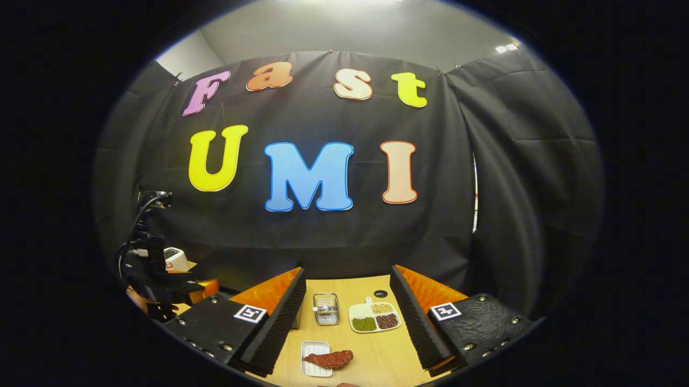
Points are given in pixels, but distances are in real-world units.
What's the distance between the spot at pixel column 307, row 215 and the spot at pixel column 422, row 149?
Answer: 61.6 cm
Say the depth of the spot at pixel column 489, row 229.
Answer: 56.4 cm
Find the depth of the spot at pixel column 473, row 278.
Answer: 62.2 cm
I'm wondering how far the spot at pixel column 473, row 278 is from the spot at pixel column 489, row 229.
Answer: 32.6 cm
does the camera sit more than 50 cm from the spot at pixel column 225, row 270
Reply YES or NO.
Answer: YES
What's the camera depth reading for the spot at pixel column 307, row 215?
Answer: 66.9 cm
